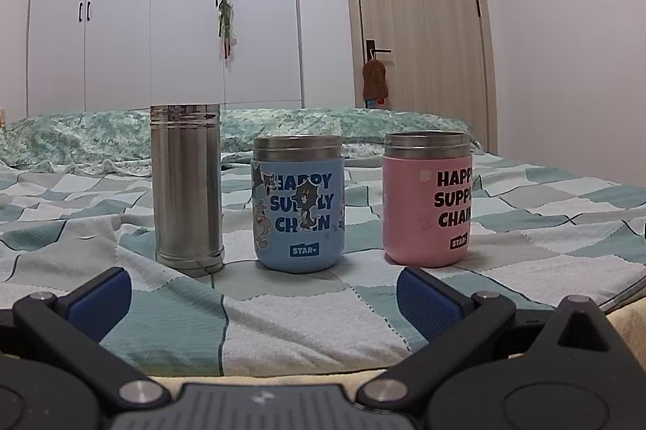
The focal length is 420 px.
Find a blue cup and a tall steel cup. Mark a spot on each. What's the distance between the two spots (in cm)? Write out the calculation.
Blue cup: pixel (300, 204), depth ≈ 32.7 cm
Tall steel cup: pixel (186, 188), depth ≈ 33.9 cm
Difference across the image ≈ 9.2 cm
Depth difference = 33.9 − 32.7 = 1.2 cm
Total distance = √(difference across the image² + depth difference²) = √(9.2² + 1.2²) = 9.3 cm
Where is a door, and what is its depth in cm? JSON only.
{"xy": [419, 18], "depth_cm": 226.5}
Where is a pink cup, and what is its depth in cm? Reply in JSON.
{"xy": [427, 198], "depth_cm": 31.5}
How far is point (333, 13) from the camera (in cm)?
226.1
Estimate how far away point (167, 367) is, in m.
0.195
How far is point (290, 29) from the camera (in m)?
2.268
